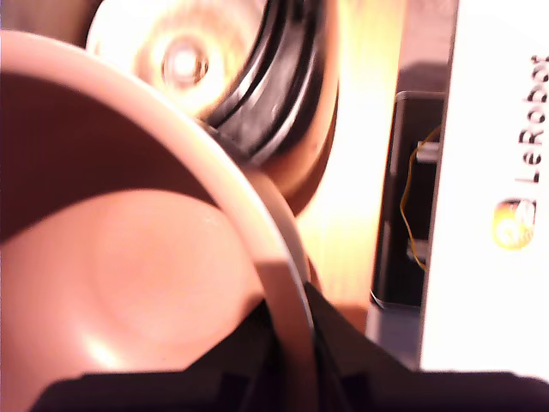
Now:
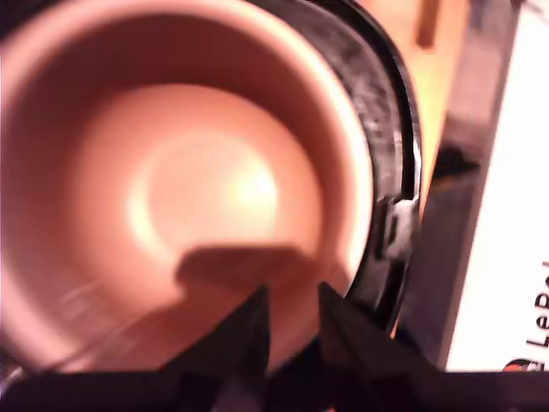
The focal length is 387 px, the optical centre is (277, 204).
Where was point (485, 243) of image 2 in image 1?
[460, 89]
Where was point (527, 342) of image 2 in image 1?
[516, 179]
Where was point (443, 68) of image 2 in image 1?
out of view
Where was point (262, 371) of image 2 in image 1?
on the gripper
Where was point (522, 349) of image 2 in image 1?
[514, 186]
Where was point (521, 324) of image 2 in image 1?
[509, 161]
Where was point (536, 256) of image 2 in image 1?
[514, 95]
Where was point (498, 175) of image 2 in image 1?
[466, 23]
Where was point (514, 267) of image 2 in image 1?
[493, 108]
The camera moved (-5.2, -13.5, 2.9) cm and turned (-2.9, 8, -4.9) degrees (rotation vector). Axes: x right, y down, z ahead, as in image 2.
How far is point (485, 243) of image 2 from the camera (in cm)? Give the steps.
In image 1: (460, 89)
Lens distortion: small
Corrected for the turn = (460, 89) rotated by (2.9, -8, 4.9) degrees = (409, 88)
Disparity in y = 88 − 243 = -155 px
Pixels from centre = 88 − 204 = -116 px
Depth = (focal length × move down − pixels from centre × move ahead) / disparity = (387 × (-13.5) − (-116) × 2.9) / (-155) = (-5224.5 − (-336.4)) / (-155) = -4888.1 / (-155) = 31.5 cm
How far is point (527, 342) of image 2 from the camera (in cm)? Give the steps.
In image 1: (516, 179)
Lens distortion: small
Corrected for the turn = (516, 179) rotated by (2.9, -8, 4.9) degrees = (449, 179)
Disparity in y = 179 − 342 = -163 px
Pixels from centre = 179 − 204 = -25 px
Depth = (focal length × move down − pixels from centre × move ahead) / disparity = (387 × (-13.5) − (-25) × 2.9) / (-163) = (-5224.5 − (-72.5)) / (-163) = -5152 / (-163) = 31.6 cm
